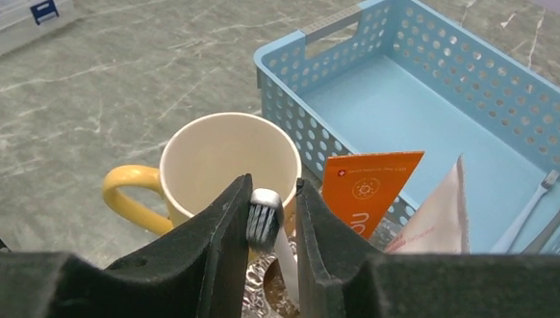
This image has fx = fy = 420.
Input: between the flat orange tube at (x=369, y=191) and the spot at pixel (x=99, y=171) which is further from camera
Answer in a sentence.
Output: Looking at the flat orange tube at (x=369, y=191) and the spot at pixel (x=99, y=171), the one further back is the spot at pixel (x=99, y=171).
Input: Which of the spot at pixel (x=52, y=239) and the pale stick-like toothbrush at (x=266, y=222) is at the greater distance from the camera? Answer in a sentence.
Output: Of the spot at pixel (x=52, y=239) and the pale stick-like toothbrush at (x=266, y=222), the camera is farther from the spot at pixel (x=52, y=239).
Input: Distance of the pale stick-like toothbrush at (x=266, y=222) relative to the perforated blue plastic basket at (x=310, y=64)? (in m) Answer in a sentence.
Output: Measured point to point, the perforated blue plastic basket at (x=310, y=64) and the pale stick-like toothbrush at (x=266, y=222) are 0.314 meters apart.
